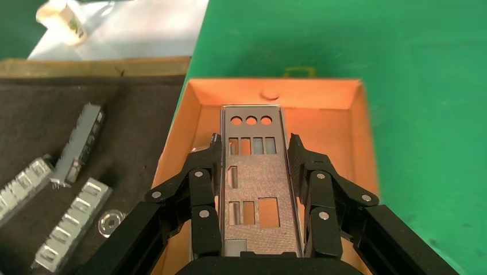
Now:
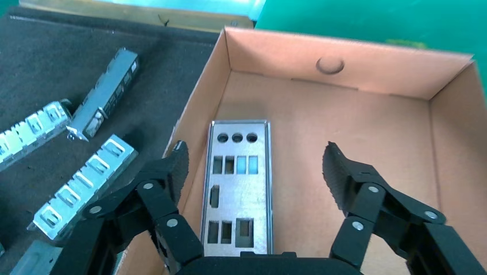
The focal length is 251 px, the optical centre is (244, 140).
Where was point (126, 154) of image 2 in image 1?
[103, 193]
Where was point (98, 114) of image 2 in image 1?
[75, 163]
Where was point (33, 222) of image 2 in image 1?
[35, 260]
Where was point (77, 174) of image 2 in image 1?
[65, 216]
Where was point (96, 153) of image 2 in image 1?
[78, 196]
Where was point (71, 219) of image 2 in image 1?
[66, 253]
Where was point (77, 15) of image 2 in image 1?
[46, 77]
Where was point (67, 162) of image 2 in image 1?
[56, 207]
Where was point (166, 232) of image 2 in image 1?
on the gripper
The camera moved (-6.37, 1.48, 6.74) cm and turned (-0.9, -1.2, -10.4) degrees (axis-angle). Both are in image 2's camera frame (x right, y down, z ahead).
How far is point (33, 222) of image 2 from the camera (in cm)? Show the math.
Same point in image 1: (35, 260)
Lens distortion: small
With the camera's turn undone = (35, 260) rotated by (0.9, 1.2, 10.4) degrees = (28, 215)
Parallax in y = 215 - 222 = -7 px, too small to triangulate
Estimated depth ~ 23.6 cm
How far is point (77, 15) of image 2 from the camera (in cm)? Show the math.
Same point in image 1: (46, 77)
Lens distortion: small
With the camera's turn undone = (46, 77) rotated by (0.9, 1.2, 10.4) degrees = (68, 40)
Parallax in y = 40 - 15 = 25 px
Pixels from centre = 40 - 140 = -100 px
Depth = (focal length * move down - pixels from centre * move ahead) / parallax = (251 * 1.48 - (-100) * 6.74) / 25 = (371.48 - (-674)) / 25 = 1045.48 / 25 = 41.8 cm
